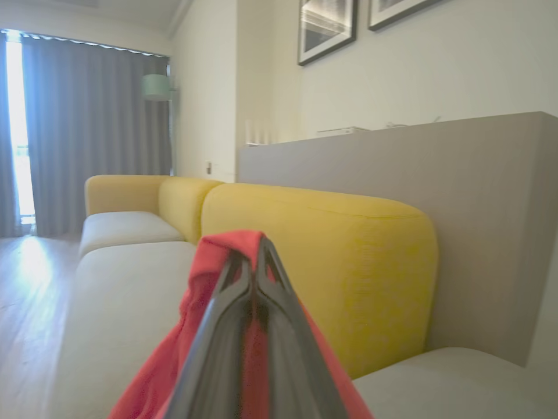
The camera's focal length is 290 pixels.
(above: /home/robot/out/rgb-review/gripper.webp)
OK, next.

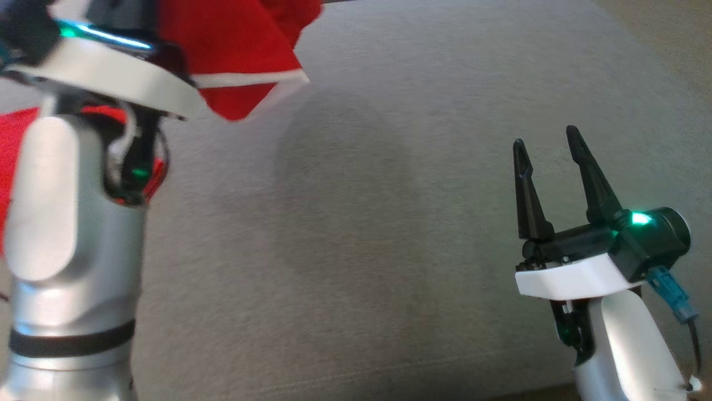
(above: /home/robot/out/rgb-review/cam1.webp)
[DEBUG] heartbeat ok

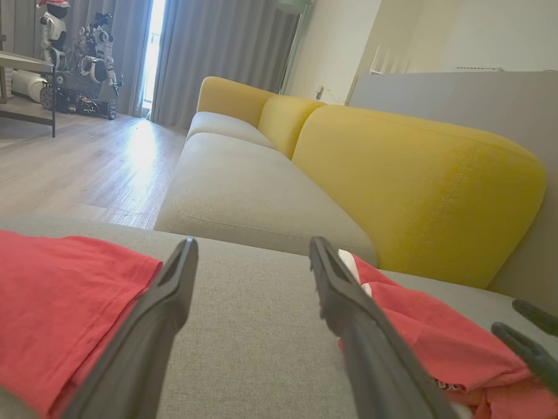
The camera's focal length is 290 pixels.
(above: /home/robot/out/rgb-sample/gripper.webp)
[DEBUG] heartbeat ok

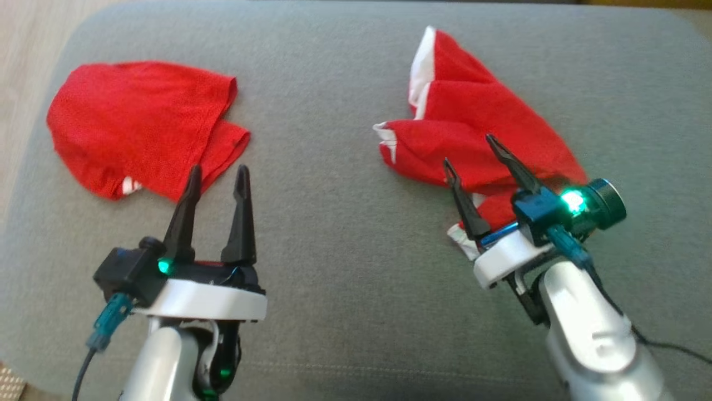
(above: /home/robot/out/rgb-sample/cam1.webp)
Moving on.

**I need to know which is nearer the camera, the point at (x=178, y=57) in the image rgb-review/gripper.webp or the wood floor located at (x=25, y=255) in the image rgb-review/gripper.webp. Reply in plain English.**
The wood floor located at (x=25, y=255) in the image rgb-review/gripper.webp sits closer.

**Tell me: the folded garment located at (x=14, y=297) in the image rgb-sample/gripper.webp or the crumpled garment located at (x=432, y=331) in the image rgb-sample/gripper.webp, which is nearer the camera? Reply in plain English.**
I'd say the folded garment.

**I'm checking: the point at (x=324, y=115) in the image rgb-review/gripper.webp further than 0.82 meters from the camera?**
yes

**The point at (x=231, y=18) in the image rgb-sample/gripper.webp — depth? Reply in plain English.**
3.23 meters or so.

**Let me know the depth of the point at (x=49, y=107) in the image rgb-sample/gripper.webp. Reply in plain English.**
It's about 2.46 meters away.

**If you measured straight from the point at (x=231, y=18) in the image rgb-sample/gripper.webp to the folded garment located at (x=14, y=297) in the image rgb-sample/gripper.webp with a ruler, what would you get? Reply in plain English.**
About 3.79 meters apart.

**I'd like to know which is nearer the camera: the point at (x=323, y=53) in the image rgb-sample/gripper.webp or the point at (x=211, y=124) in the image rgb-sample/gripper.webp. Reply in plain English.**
The point at (x=211, y=124) in the image rgb-sample/gripper.webp is closest.

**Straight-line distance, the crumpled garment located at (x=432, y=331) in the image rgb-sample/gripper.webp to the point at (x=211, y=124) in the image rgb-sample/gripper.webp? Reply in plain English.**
The distance is about 1.79 meters.

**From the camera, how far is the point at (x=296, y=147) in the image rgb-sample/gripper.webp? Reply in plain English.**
I'd estimate 1.67 meters.

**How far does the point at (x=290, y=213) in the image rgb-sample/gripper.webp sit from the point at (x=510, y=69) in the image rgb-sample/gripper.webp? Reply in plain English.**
Roughly 1.19 meters.

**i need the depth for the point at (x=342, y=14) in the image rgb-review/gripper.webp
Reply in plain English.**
Somewhere near 1.42 meters.

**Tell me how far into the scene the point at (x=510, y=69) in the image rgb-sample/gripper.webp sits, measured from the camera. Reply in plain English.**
Maybe 1.22 meters.

